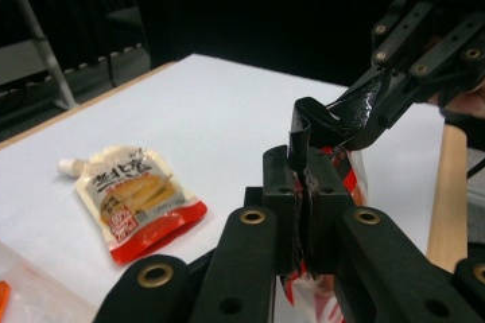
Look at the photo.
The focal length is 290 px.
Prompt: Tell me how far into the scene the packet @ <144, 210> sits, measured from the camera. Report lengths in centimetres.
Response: 27.4 cm

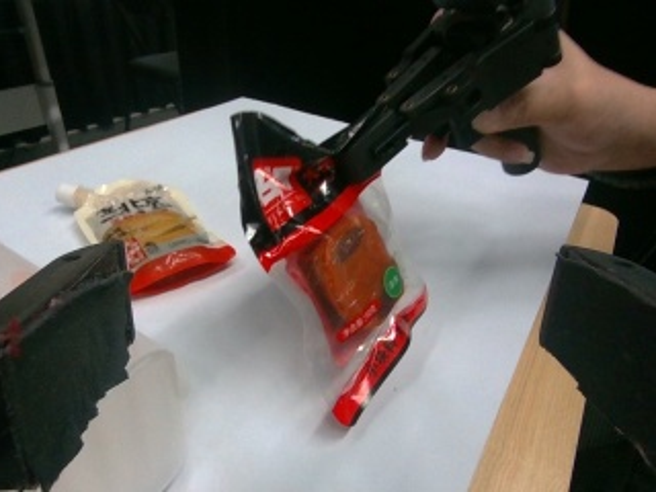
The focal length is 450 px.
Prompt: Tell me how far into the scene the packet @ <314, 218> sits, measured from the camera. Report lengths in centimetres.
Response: 21.6 cm

